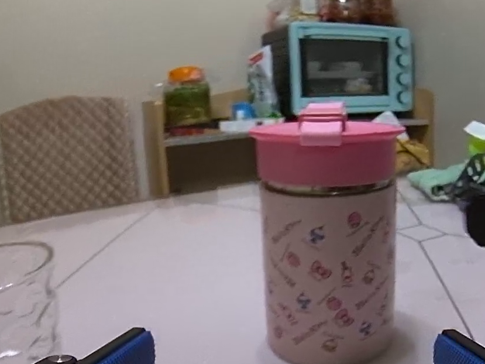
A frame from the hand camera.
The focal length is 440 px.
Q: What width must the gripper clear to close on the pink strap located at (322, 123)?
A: Around 2.3 centimetres, I'd say.
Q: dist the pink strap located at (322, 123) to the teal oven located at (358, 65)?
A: Roughly 126.6 centimetres in a straight line.
